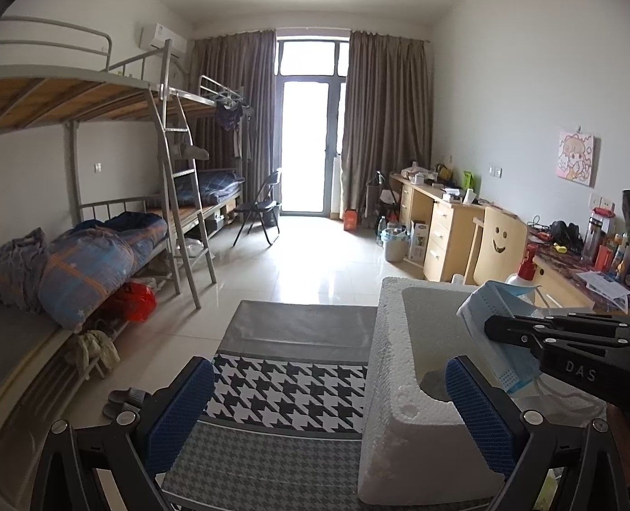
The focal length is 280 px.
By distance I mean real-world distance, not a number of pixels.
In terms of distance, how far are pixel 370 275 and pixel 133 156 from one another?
2755 mm

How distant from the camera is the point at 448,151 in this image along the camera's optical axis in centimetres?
288.2

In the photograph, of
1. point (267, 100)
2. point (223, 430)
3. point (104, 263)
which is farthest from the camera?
point (267, 100)

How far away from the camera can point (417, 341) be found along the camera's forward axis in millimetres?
280

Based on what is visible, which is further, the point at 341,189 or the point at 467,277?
the point at 341,189

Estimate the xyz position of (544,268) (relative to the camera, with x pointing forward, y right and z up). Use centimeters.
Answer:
(81.9, 88.4, -3.3)

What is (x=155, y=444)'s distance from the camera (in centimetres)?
5.9

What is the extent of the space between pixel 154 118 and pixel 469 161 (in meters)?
2.72

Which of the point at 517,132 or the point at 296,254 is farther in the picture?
the point at 296,254

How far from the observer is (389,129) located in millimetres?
3387

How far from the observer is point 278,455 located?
0.24 metres

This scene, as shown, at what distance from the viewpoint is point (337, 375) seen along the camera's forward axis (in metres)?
0.36

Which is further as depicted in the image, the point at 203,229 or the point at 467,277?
the point at 203,229

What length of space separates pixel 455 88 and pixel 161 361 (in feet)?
12.16

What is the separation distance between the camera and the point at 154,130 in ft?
9.07

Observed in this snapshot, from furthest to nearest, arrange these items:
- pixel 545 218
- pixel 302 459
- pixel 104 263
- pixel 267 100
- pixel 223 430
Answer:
pixel 267 100 → pixel 545 218 → pixel 104 263 → pixel 223 430 → pixel 302 459

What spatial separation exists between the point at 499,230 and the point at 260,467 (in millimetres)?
1331

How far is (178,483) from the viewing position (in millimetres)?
190

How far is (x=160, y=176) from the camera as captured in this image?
161.5 cm

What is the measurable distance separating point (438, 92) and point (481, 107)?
1.21m

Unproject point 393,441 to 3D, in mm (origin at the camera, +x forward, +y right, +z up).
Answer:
(134, 45, -109)

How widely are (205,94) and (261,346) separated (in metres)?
2.55

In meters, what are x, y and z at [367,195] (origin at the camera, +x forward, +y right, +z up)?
(3.273, 0.622, 0.721)
